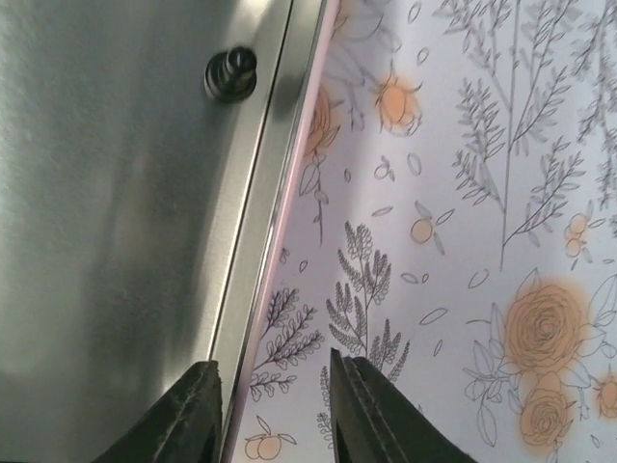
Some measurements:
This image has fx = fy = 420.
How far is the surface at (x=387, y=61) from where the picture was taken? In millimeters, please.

Looks like 151 mm.

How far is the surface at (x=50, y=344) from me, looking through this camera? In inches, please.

Somewhere near 4.7 in.

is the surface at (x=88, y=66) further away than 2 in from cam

Yep.

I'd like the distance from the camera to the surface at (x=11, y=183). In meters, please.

Around 0.113 m.

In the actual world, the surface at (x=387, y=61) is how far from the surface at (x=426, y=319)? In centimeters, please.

~9.9 cm

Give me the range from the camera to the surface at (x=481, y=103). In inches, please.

6.5 in.

